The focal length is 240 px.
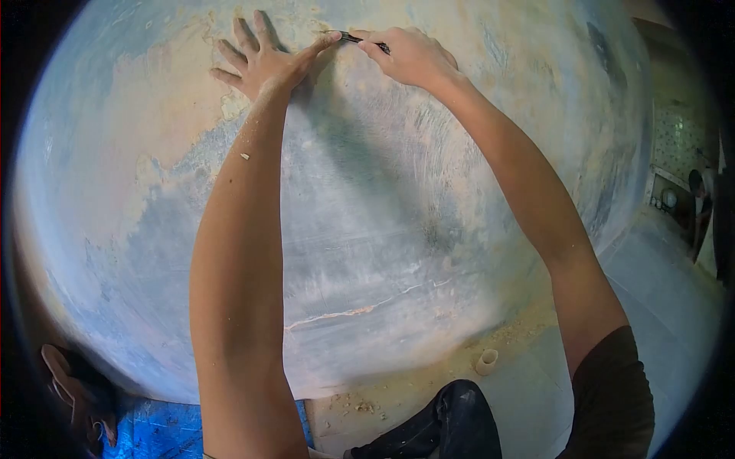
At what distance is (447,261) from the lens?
1.718 feet

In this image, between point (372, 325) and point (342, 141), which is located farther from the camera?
point (372, 325)

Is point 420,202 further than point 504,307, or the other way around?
point 504,307

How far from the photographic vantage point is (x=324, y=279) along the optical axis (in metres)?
0.447

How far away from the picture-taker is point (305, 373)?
1.882ft

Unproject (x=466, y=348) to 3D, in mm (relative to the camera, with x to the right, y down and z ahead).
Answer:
(355, 460, 761)

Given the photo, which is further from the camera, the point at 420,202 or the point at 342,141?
the point at 420,202

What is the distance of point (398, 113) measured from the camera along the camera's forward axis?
1.139 feet

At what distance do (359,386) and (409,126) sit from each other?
30.65 inches

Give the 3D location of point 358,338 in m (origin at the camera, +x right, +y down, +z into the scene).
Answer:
(-0.037, 0.285, 0.558)

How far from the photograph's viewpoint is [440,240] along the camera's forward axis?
1.587ft

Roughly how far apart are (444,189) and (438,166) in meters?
0.051

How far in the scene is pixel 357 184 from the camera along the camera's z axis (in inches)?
15.11

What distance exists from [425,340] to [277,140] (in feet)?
2.192

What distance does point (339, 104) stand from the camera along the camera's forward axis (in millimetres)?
316

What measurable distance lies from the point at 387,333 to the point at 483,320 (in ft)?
1.273

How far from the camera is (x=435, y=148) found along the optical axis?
0.392 metres

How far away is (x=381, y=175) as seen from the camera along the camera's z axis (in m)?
0.387

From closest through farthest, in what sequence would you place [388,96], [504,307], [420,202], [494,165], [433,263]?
[494,165]
[388,96]
[420,202]
[433,263]
[504,307]

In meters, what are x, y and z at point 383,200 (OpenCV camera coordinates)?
(0.018, -0.047, 0.407)

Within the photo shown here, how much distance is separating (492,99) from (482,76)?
51 mm

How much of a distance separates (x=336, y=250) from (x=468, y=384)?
53.4 cm

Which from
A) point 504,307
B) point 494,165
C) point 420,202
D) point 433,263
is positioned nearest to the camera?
point 494,165
